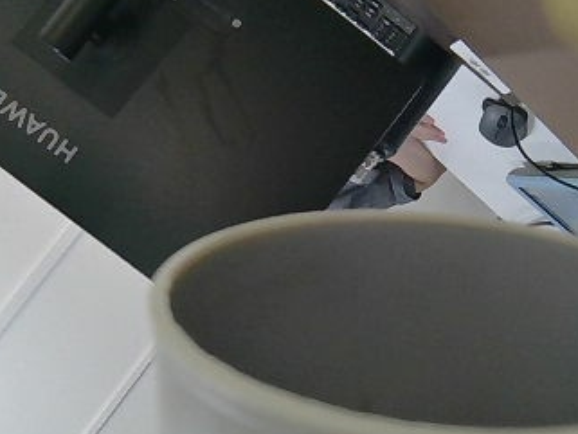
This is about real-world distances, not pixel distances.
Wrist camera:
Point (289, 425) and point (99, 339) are 2.62 m apart.
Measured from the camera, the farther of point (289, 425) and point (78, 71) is point (78, 71).
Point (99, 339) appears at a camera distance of 2.62 m.
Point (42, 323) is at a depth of 2.56 m.
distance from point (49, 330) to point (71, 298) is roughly 0.12 m
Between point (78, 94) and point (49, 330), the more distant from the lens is point (49, 330).
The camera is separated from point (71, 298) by 2.58 m.
